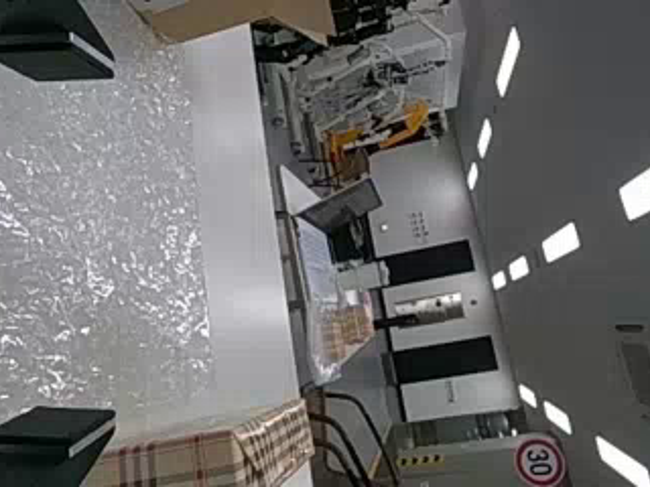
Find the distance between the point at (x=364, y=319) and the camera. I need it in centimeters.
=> Roughly 133.0 cm.
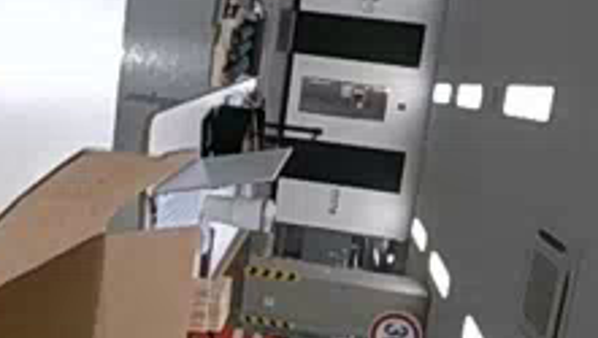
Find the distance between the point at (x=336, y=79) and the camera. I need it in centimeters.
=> Roughly 1091.0 cm.
